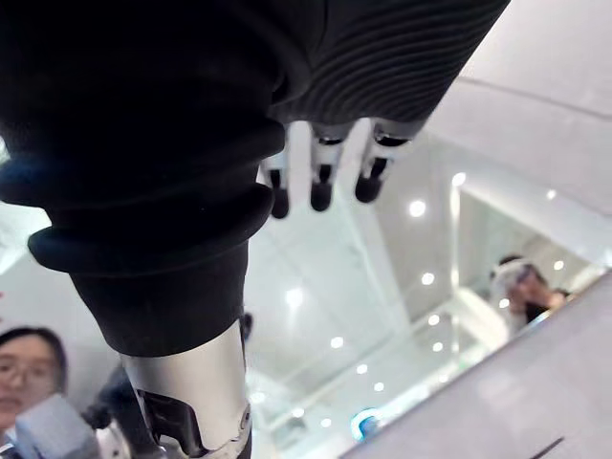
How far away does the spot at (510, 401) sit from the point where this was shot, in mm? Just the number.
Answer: 421
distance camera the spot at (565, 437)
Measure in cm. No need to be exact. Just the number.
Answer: 36
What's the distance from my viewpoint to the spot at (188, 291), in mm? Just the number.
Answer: 68
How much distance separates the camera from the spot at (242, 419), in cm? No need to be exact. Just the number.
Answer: 11
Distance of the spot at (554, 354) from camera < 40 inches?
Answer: Yes.
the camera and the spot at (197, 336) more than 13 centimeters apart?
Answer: No.
